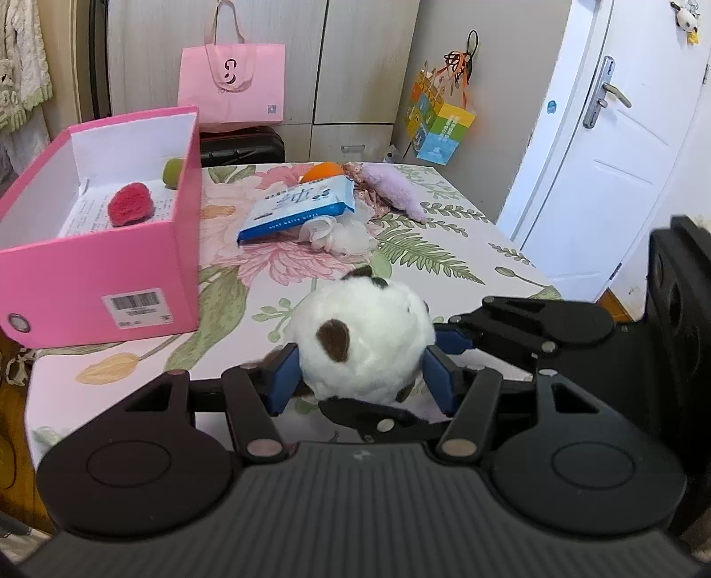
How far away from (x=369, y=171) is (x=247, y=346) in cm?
24.1

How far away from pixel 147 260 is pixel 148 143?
28.5 cm

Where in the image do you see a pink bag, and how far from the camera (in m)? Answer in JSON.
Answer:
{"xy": [231, 85], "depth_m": 0.779}

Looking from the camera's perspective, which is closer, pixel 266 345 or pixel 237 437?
pixel 237 437

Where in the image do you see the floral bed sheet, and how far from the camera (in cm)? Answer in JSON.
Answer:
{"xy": [444, 249], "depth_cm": 39.1}

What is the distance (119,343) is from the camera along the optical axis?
219mm

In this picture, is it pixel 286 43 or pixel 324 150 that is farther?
pixel 324 150

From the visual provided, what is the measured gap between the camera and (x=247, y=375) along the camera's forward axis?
9.4cm

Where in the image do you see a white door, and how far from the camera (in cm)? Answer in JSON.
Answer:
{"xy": [609, 146], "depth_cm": 72.5}

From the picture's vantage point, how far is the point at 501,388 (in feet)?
0.291

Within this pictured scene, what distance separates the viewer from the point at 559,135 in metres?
0.674

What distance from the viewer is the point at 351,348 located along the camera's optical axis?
0.138 meters

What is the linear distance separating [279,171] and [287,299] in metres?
0.257

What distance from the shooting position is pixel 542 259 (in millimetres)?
1002

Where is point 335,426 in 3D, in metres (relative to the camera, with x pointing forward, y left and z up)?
(0.214, 0.017, -0.106)

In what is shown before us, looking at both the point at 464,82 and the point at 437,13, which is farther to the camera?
the point at 437,13

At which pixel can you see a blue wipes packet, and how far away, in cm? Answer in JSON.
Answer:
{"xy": [302, 209], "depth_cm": 31.8}

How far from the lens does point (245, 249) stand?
33.3 centimetres

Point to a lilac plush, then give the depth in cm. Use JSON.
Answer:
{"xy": [395, 193], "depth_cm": 40.1}

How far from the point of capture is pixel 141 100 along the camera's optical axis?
29.84 inches

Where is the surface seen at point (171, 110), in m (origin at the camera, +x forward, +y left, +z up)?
(0.345, 0.246, 0.215)

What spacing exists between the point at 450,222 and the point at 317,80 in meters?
0.842

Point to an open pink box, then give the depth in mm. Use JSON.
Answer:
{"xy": [101, 271], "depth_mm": 172}
